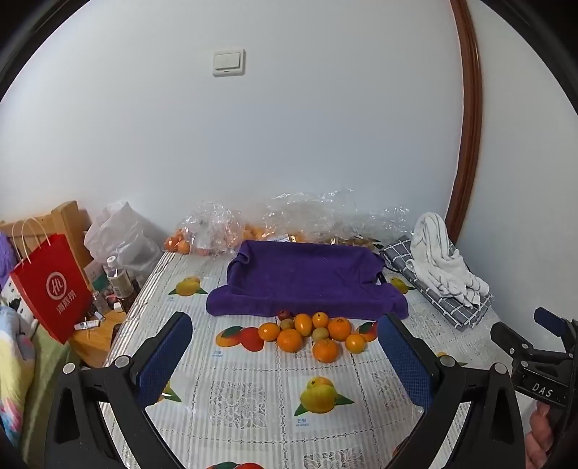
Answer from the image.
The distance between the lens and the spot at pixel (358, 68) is 0.441 m.
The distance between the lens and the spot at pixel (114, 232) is 0.484 m.
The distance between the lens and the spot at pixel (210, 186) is 0.612 m.
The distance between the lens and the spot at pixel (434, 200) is 0.650 m.
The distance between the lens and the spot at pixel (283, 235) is 0.590 m.
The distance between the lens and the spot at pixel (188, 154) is 0.559 m.
